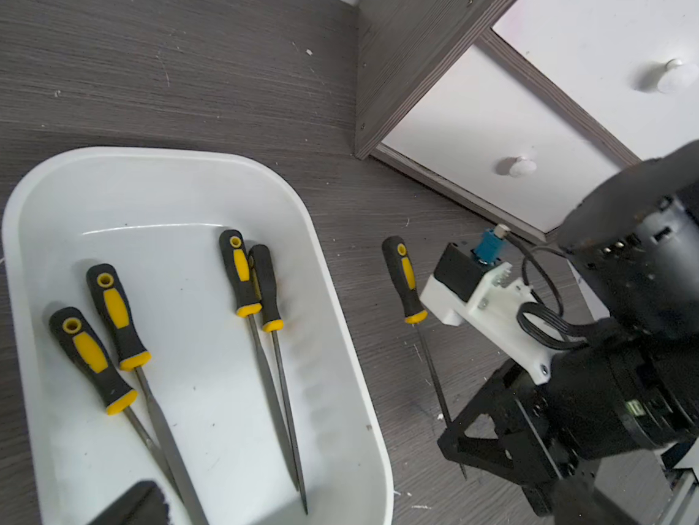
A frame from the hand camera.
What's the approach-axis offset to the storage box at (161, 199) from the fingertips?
19.5 cm
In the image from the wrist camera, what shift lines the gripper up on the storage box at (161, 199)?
Left 12.4 cm; up 0.8 cm
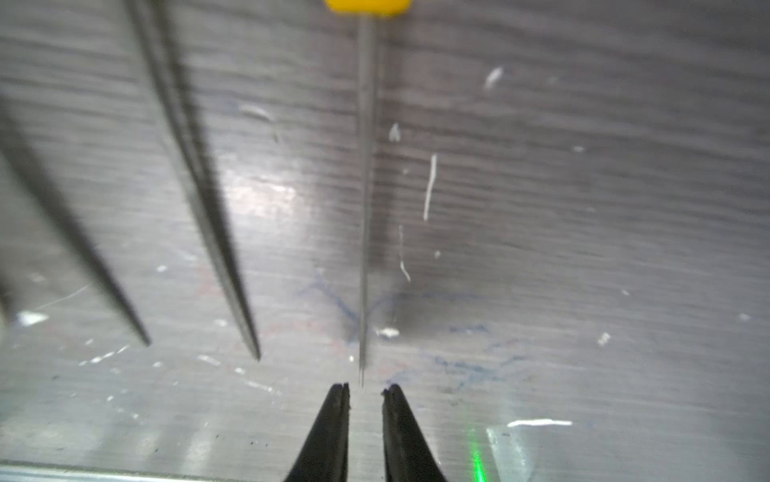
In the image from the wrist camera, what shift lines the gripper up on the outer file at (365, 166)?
Left 0.2 cm; up 7.4 cm
